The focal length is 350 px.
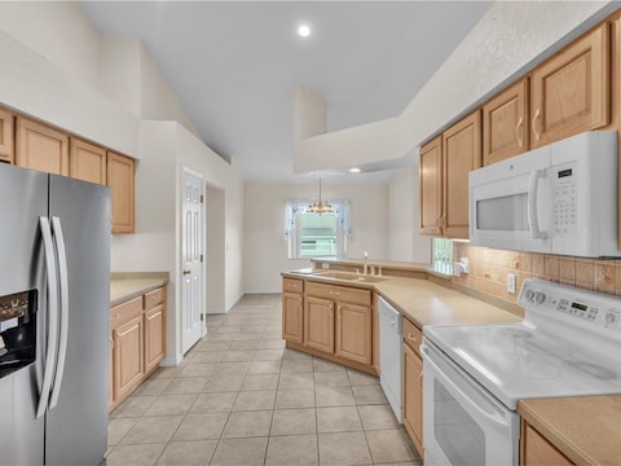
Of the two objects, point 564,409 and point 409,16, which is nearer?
point 564,409

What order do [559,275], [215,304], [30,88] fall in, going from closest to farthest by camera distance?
[559,275]
[30,88]
[215,304]

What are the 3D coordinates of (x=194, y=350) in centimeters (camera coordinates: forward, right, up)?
(423, -134, -137)

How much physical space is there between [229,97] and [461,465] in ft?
15.5

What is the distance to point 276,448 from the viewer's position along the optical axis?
2.29 metres

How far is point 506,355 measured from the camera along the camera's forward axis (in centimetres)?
136

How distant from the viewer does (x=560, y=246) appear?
1.16 metres

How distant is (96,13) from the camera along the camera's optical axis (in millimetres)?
3465

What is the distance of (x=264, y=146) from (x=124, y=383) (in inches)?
161

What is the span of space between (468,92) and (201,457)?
2737 mm

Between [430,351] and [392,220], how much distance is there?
578 centimetres

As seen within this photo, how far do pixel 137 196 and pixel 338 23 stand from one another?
2629 mm

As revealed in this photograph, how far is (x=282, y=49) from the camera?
3.76 meters

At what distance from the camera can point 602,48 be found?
1.09 m

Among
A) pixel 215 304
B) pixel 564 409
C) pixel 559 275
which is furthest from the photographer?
pixel 215 304

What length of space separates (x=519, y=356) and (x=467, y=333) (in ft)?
1.05

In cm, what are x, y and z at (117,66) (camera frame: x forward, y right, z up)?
(378, -197, 171)

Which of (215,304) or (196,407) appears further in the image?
(215,304)

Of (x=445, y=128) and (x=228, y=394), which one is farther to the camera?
(x=228, y=394)

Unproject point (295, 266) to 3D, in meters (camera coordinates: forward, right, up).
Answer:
(7.74, -0.30, -0.73)

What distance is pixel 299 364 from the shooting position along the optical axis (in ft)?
12.2

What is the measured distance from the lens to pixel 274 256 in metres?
7.75

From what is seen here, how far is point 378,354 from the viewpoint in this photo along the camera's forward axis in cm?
308
